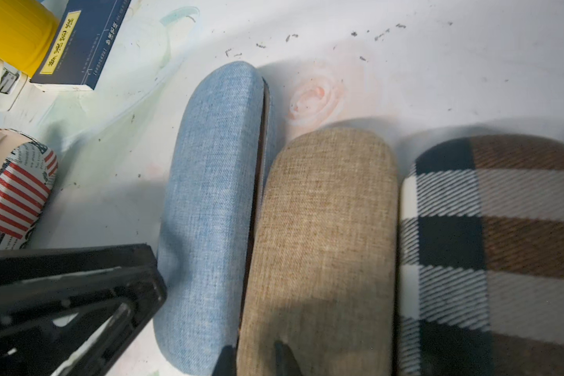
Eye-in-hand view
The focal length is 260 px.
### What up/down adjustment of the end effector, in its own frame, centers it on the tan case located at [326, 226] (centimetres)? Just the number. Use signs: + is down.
-3.2

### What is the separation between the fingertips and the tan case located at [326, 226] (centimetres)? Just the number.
5.3

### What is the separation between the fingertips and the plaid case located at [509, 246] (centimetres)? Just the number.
9.1

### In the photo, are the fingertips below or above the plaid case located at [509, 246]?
below

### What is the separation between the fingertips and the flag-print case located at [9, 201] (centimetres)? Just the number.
25.5

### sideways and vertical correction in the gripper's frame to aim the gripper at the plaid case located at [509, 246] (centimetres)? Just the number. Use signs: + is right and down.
8.3, -3.8

